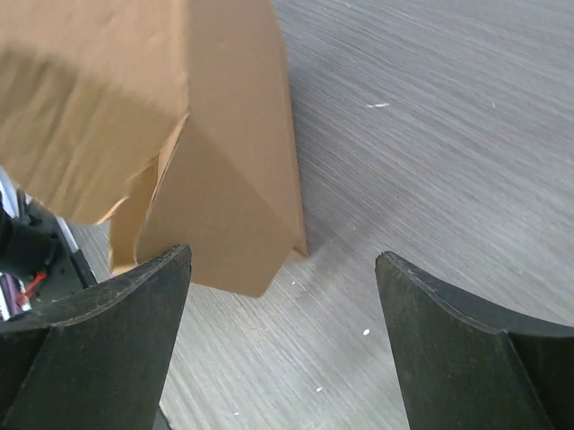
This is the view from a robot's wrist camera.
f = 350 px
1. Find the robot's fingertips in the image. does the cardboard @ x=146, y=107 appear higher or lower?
In the image, the cardboard @ x=146, y=107 appears higher than the robot's fingertips.
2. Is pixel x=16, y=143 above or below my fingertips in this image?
Pixel x=16, y=143 appears above the fingertips in the image.
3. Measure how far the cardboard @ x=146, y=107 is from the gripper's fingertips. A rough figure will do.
About 8 centimetres from the cardboard @ x=146, y=107.
